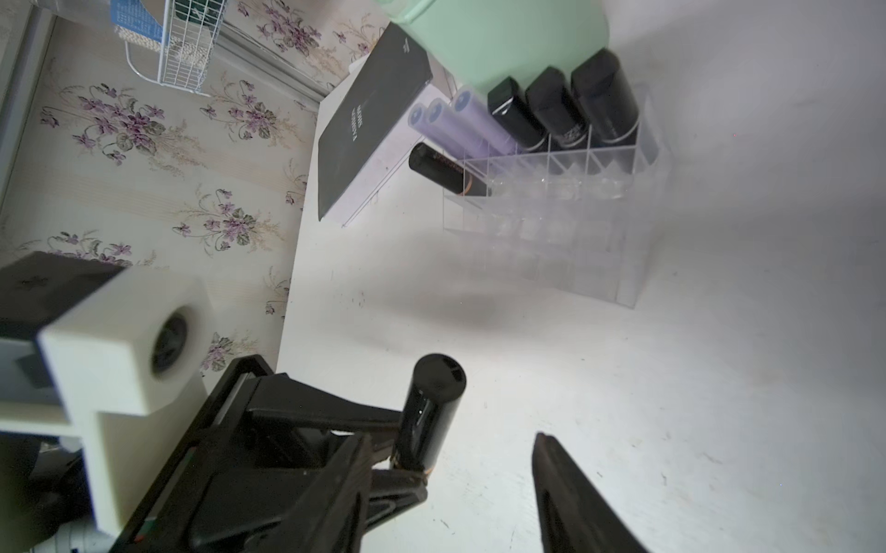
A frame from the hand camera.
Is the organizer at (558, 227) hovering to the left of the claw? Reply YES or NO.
NO
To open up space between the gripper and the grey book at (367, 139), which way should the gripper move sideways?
right
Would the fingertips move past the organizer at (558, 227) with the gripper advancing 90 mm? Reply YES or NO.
NO
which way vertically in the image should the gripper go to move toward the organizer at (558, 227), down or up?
up
